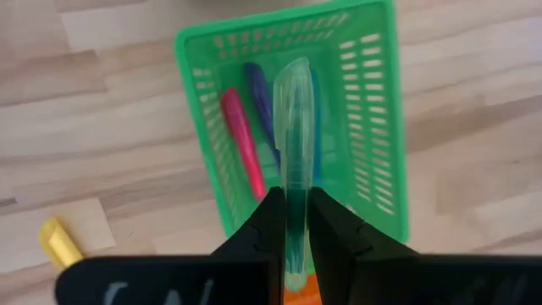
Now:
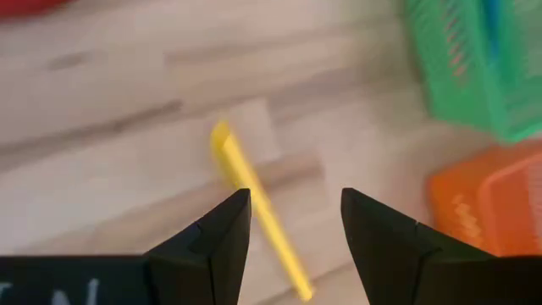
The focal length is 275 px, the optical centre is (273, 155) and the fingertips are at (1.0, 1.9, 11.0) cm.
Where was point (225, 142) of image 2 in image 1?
[51, 238]
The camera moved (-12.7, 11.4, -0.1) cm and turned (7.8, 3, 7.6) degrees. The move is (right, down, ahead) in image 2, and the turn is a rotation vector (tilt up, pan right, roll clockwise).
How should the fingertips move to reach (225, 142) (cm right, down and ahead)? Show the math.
Match in image 1: (51, 238)
Lens distortion: small
Corrected for the turn = (51, 238) rotated by (-7.8, -3, -7.6) degrees = (28, 320)
Shift in x = 28 - 225 = -197 px
Pixels from centre = 28 - 273 = -245 px
Depth = (focal length * move right - pixels from centre * move ahead) / shift = (275 * (-12.7) - (-245) * (-0.1)) / (-197) = (-3492.5 - 24.5) / (-197) = -3517 / (-197) = 17.9 cm
Right of the camera = (x - centre x) * depth / focal length = (225 - 273) * 17.9 / 275 = -3.1 cm
Down from the camera = (y - centre y) * depth / focal length = (142 - 155) * 17.9 / 275 = -0.8 cm
From the fingertips = (right, down, depth) - fingertips = (-3.1, -0.8, 17.9) - (1.0, 1.9, 11.0) = (-4.1, -2.7, 6.9) cm
Would the fingertips close on that exact spot? no
